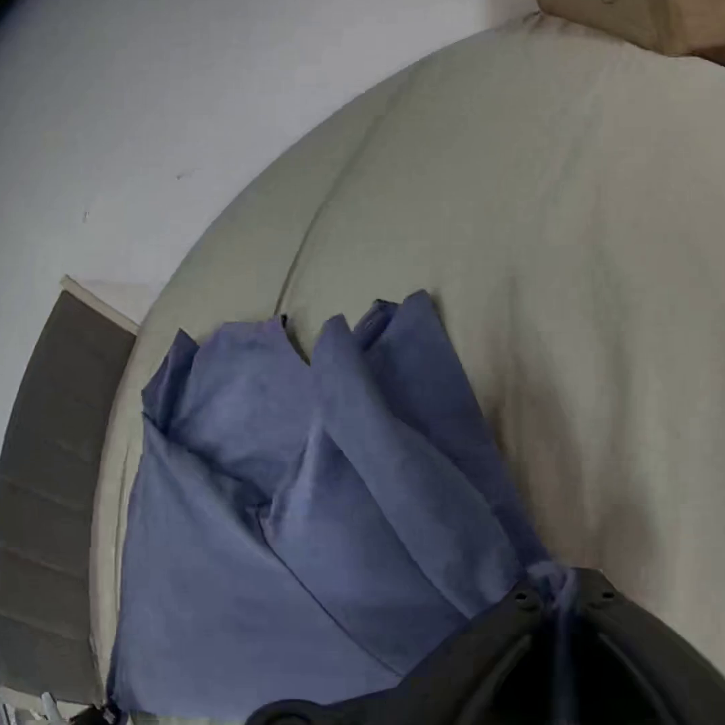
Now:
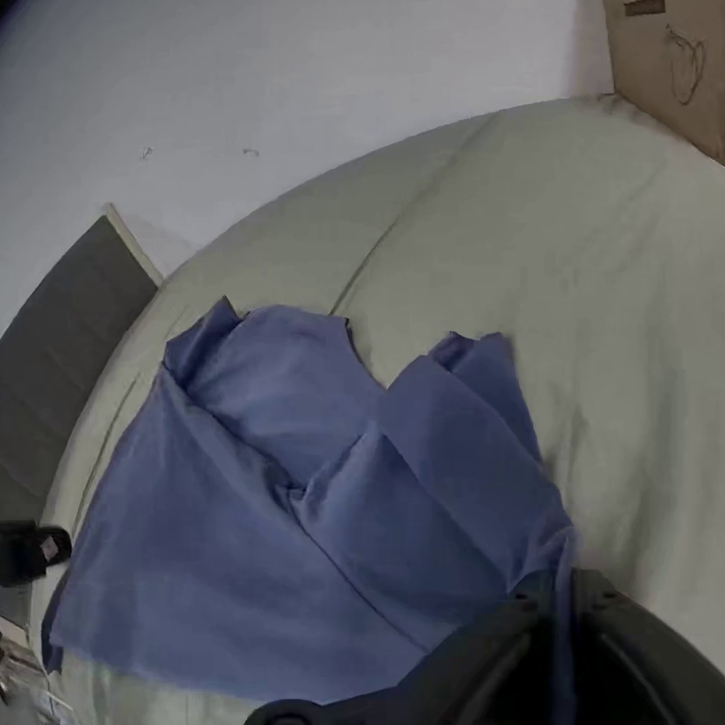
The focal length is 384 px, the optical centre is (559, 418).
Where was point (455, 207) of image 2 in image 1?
[381, 169]
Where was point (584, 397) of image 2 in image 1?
[528, 344]
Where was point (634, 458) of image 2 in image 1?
[591, 406]
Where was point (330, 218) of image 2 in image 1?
[269, 217]
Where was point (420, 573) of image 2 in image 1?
[387, 576]
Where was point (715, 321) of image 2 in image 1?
[670, 223]
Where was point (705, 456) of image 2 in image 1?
[676, 388]
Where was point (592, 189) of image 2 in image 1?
[519, 111]
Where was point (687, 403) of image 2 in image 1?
[647, 327]
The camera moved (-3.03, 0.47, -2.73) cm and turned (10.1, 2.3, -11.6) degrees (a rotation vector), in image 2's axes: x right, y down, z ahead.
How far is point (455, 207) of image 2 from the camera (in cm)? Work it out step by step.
Same point in image 1: (381, 169)
Lens distortion: too large to triangulate
Depth by eye ≈ 36.8 cm
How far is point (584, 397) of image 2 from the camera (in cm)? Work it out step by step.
Same point in image 1: (528, 344)
Lens distortion: small
With the camera's turn undone = (528, 344) rotated by (-10.1, -2.3, 11.6) degrees = (522, 406)
Disparity in x = 522 − 584 = -62 px
Pixels from centre = 522 − 559 = -37 px
Depth = (focal length × move right − pixels from centre × move ahead) ÷ disparity = (384 × (-3.03) − (-37) × (-2.73)) ÷ (-62) = (-1163.52 − 101.01) ÷ (-62) = -1264.53 ÷ (-62) = 20.4 cm
